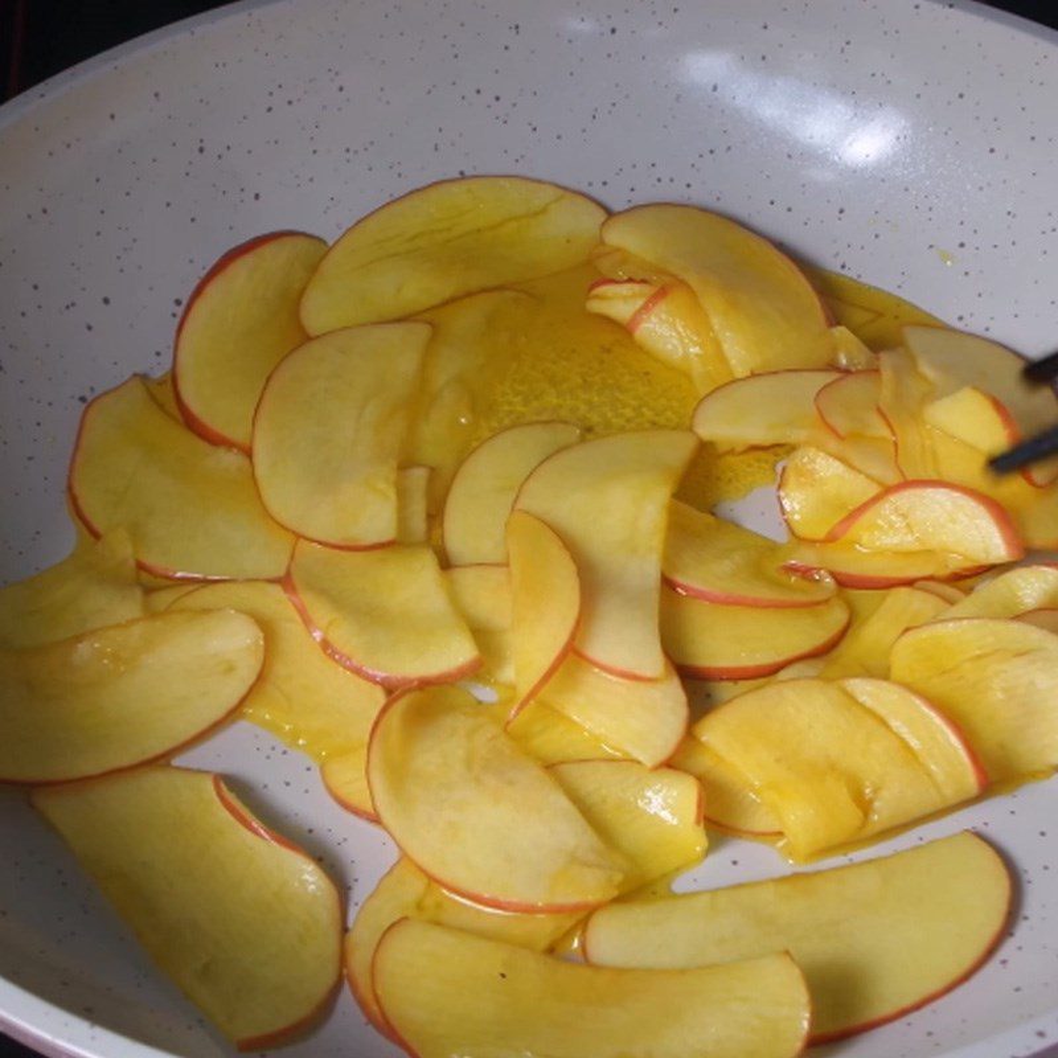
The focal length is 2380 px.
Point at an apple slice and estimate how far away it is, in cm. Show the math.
Pixel: (833, 927)
Opposite edges: (583, 943), (1008, 919)
Apparent size = √((1008 − 583)² + (943 − 919)²) = 426 px
Actual size ≈ 6.6 cm
Depth = focal length × actual size / apparent size = 2380 × 6.6 / 426 = 36.9 cm
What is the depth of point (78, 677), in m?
0.40
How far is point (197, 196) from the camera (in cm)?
45.7
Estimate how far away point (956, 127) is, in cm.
46.7
